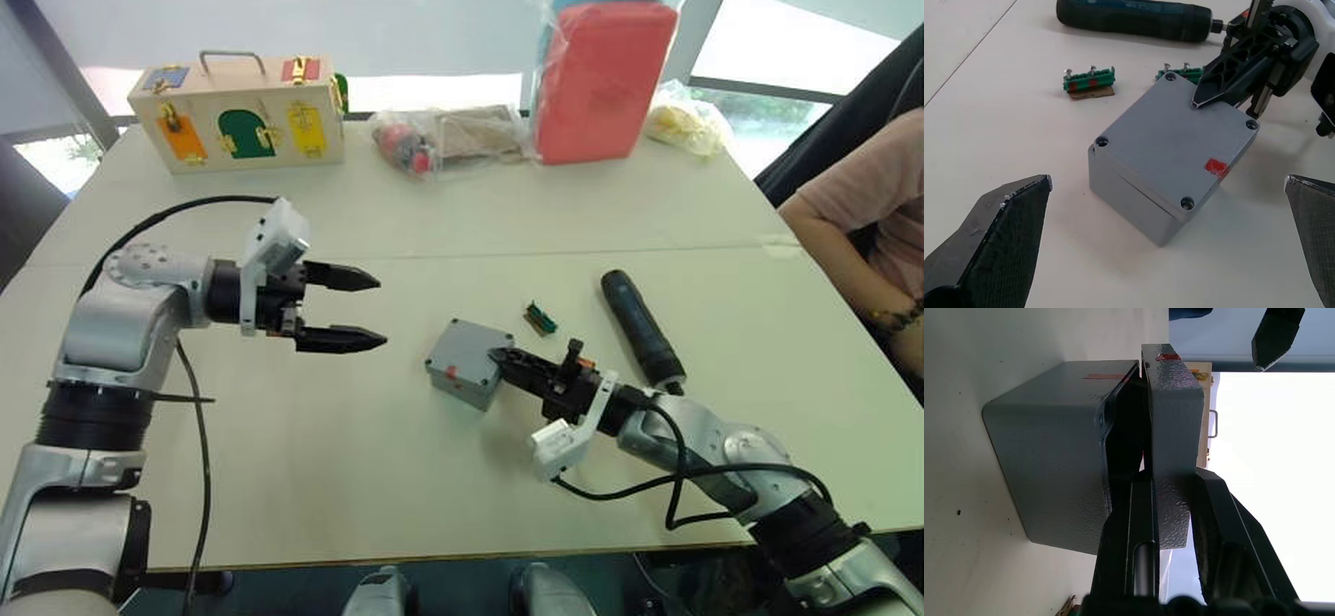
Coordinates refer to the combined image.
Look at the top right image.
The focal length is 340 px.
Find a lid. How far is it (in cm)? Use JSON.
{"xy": [1180, 145], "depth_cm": 19.8}
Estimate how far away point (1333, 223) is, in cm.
7.8
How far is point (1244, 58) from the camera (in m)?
0.23
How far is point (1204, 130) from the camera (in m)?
0.20
